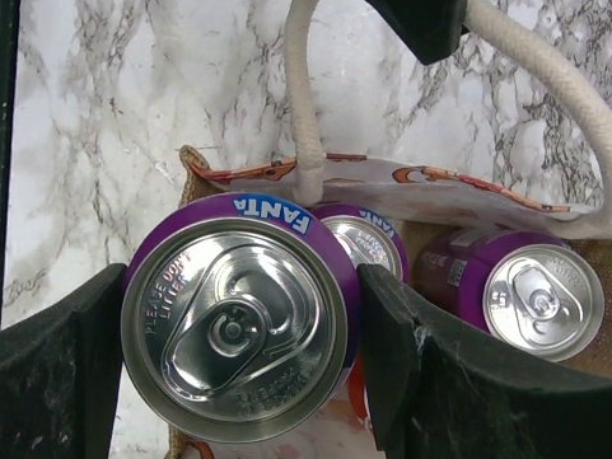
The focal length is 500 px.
Is the purple Fanta can seen at (233, 328) at less than 20 cm from the camera?
yes
With the surface at (597, 225) as zero, what's the depth of the surface at (1, 99) (cm)?
15.6
Is the surface at (335, 218) less than 12 cm away from where the picture was taken?
no
The surface at (304, 24) or the surface at (160, 211), which one's closer?
surface at (304, 24)
Is the surface at (392, 364) nearer than 5 cm to the camera or not?
no
What's the length of the vector from the surface at (335, 218) to the purple Fanta can seen at (233, 328) (cm)?
12.2
Tell me the distance from the viewpoint to the surface at (406, 281). Report lengths in cm.
24.2
